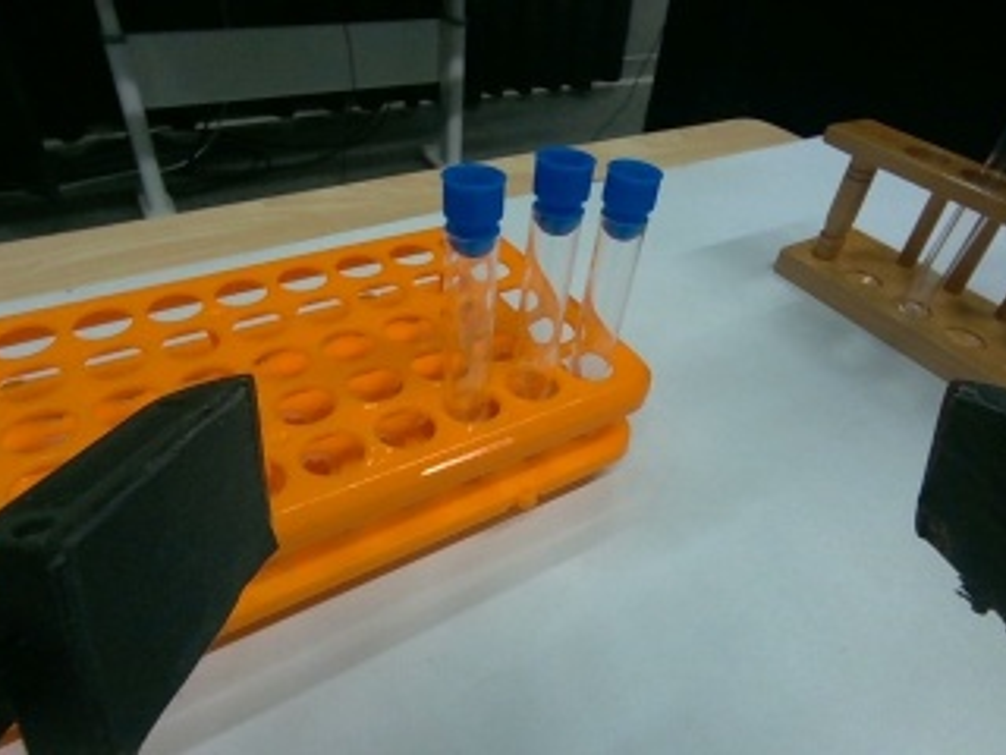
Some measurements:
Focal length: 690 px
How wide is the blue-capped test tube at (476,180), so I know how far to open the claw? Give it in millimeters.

14 millimeters wide.

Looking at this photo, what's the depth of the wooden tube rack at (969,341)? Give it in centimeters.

About 33.4 centimeters from the camera.

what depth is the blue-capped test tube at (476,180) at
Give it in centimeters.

Maybe 16.7 centimeters.

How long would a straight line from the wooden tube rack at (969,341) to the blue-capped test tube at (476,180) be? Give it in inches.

About 11.2 inches apart.

